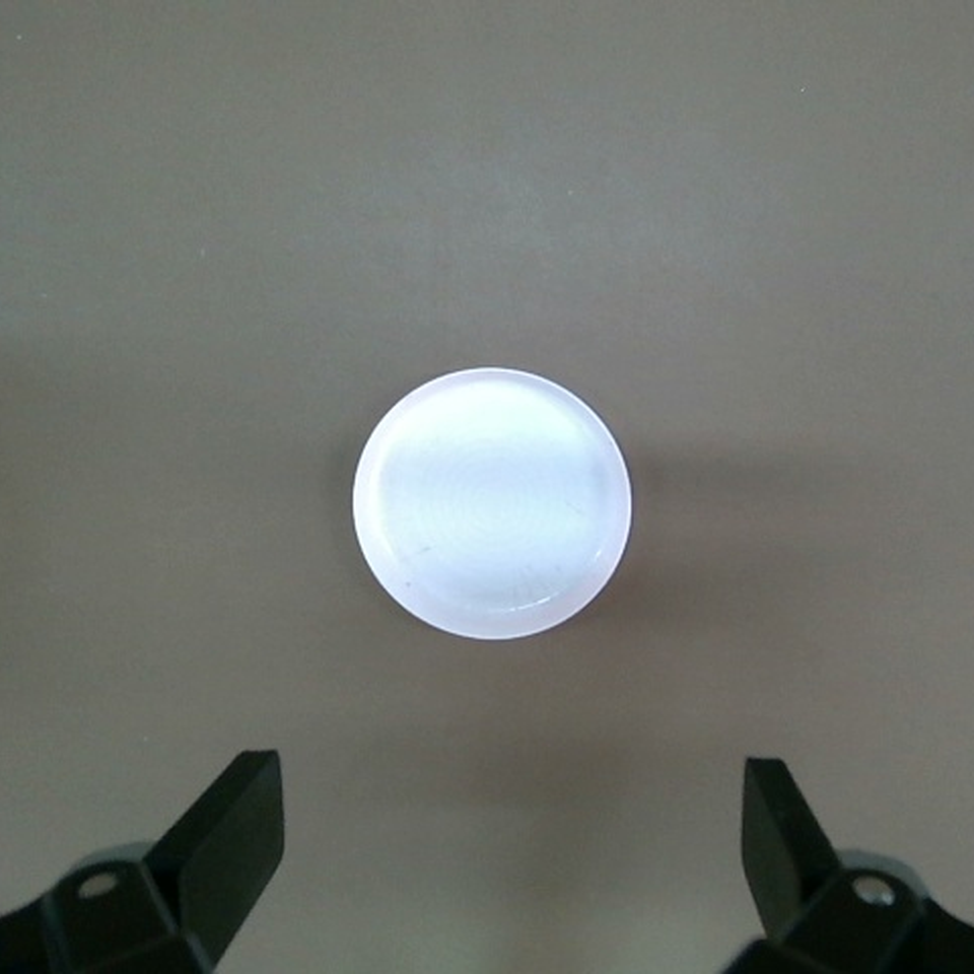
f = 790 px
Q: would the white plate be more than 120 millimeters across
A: Yes
